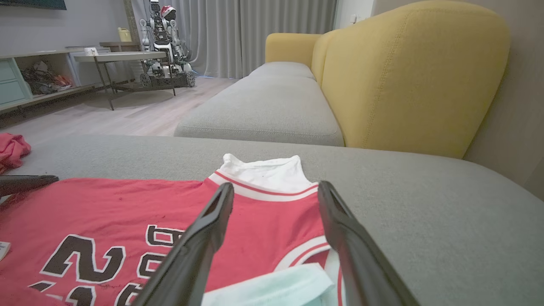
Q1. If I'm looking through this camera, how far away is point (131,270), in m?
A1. Depth: 0.194 metres.

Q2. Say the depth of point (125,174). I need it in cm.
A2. Maybe 32.8 centimetres.

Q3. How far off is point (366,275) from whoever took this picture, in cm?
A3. I'd estimate 6.0 centimetres.

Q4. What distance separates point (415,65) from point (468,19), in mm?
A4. Around 131 millimetres, point to point.

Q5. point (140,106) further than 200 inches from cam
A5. No

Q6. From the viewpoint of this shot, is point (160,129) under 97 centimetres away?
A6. No

